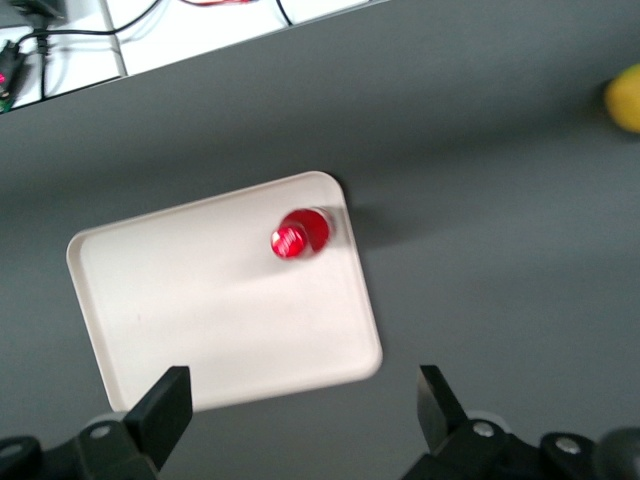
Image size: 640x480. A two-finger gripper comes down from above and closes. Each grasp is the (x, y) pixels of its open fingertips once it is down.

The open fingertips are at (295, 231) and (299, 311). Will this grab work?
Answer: No

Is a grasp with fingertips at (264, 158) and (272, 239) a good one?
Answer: No

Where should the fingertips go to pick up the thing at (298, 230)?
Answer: [[291, 206], [311, 264]]

